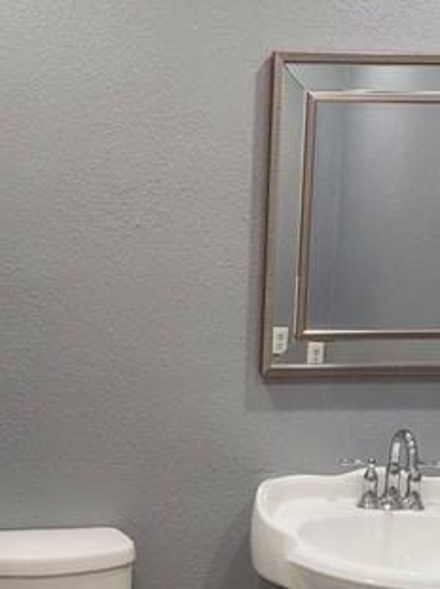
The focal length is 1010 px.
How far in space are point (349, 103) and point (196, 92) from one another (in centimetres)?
32

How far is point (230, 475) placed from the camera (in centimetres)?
223

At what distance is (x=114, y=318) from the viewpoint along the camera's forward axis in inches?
85.4

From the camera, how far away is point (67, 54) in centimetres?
213

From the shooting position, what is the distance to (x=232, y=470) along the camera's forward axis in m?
2.23

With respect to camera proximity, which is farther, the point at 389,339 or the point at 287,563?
the point at 389,339

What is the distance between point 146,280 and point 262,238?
0.26 metres

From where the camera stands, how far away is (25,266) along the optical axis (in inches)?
84.0

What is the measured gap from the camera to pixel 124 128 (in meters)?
2.16

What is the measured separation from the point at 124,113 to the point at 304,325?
1.93 ft

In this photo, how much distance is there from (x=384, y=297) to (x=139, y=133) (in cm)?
63

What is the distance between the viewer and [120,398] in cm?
218

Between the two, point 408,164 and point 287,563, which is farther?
point 408,164

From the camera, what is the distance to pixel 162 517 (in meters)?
2.21

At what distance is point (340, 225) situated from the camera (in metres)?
2.22

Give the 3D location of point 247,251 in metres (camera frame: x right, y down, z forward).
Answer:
(0.06, -0.09, 2.21)

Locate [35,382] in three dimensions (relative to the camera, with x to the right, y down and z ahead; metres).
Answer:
(-0.40, 0.19, 2.15)

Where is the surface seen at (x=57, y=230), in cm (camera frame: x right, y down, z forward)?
(-34, -13, 214)

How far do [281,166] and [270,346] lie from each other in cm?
38

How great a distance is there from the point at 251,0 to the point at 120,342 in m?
0.75
